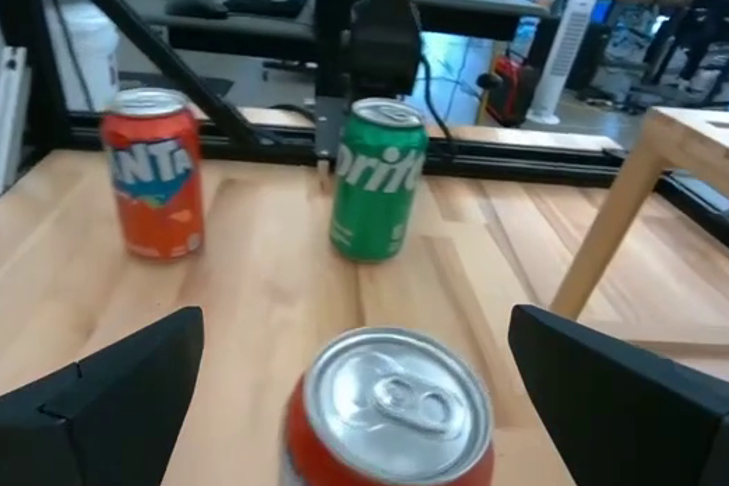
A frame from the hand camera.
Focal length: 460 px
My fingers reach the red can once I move 1 cm to the right, 3 cm down and 1 cm forward.
